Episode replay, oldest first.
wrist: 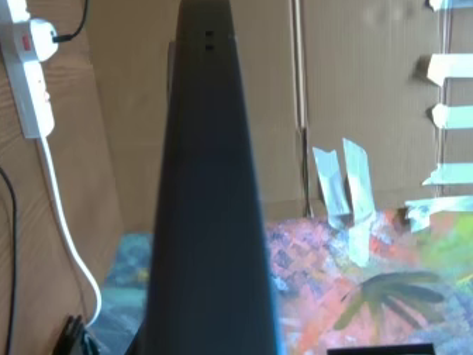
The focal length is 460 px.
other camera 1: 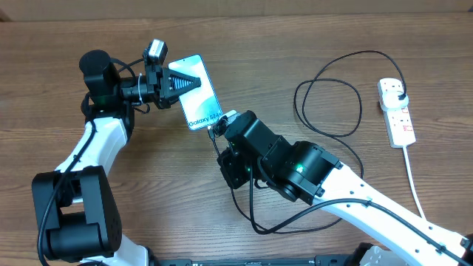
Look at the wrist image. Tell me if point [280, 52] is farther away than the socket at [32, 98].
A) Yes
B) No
A
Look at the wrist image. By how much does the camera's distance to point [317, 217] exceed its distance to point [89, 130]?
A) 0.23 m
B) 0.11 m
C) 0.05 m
A
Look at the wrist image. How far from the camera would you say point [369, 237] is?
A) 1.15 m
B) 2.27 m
A
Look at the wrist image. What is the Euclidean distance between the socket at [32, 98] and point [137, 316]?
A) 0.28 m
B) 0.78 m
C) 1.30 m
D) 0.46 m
B
